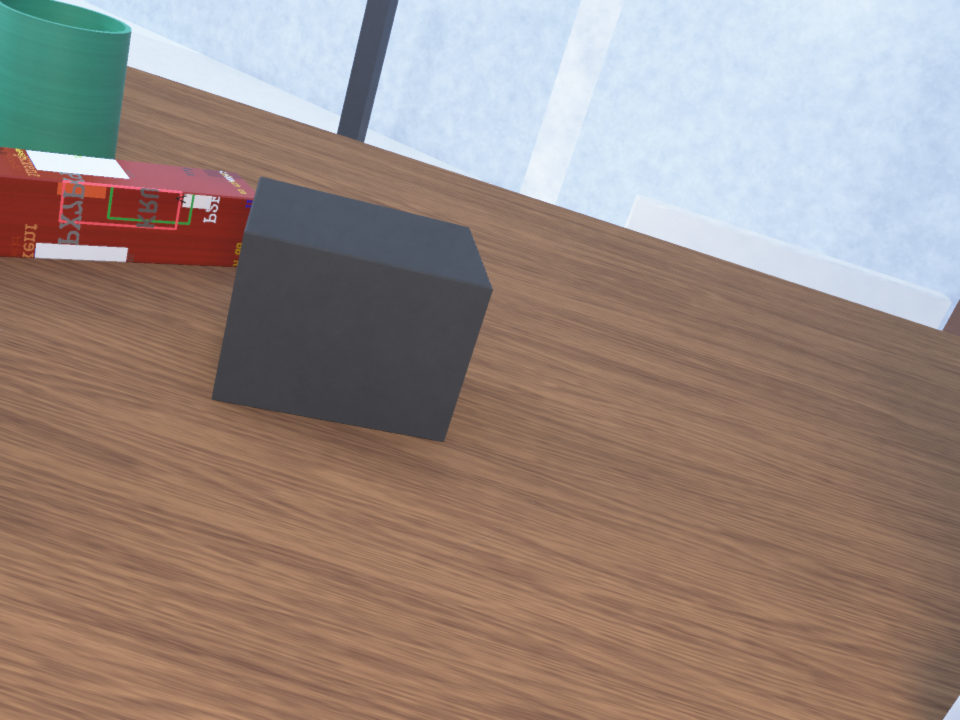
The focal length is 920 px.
<question>Is the box at pixel (x=351, y=313) or pixel (x=789, y=226) the nearer one?</question>
<answer>The box at pixel (x=351, y=313)</answer>
<question>Depth to pixel (x=56, y=178), please.</question>
<answer>0.436 m</answer>
<question>Given pixel (x=377, y=270) and pixel (x=523, y=310), return the one closer to the camera.</question>
<answer>Pixel (x=377, y=270)</answer>
<question>Tell me if pixel (x=214, y=397) is beyond 0.7 m from the camera.</question>
<answer>No</answer>
